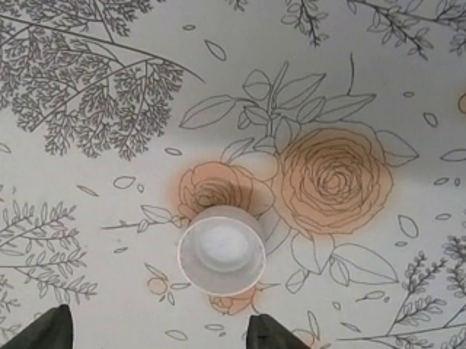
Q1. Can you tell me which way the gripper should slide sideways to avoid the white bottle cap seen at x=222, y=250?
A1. left

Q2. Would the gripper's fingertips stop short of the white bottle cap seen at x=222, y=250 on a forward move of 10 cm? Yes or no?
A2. no

